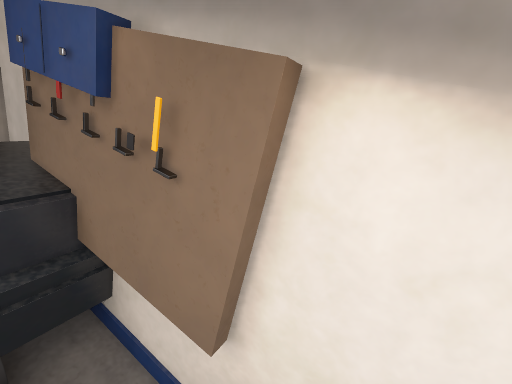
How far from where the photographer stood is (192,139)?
1135 millimetres

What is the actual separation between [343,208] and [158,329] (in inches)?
68.79

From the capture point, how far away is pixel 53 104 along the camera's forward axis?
66.05 inches

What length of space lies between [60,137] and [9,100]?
58.14 inches

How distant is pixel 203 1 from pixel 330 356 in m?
1.741

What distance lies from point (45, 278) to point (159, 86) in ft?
5.159

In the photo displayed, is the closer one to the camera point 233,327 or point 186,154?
point 186,154

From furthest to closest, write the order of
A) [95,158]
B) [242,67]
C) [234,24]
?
[95,158] → [234,24] → [242,67]

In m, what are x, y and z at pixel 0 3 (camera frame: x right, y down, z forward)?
(-2.266, -1.672, 2.247)

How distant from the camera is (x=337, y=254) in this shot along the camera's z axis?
3.490 ft

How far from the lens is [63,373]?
6.434 feet

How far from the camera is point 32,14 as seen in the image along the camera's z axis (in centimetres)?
149.8

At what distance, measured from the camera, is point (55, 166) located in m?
1.931

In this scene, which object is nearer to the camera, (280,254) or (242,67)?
(242,67)

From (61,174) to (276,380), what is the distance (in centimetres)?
202.7

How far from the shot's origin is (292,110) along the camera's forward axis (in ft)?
3.416

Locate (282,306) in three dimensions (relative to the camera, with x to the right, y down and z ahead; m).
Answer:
(0.133, 0.574, 1.271)

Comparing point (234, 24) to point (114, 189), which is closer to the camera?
point (234, 24)

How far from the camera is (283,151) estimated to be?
43.27 inches

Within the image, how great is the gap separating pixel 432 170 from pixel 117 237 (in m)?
1.737

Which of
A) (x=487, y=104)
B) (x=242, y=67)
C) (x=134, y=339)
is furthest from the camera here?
(x=134, y=339)

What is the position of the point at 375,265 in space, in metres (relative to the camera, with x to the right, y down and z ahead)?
(0.467, 0.287, 0.991)

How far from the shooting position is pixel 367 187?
37.35 inches
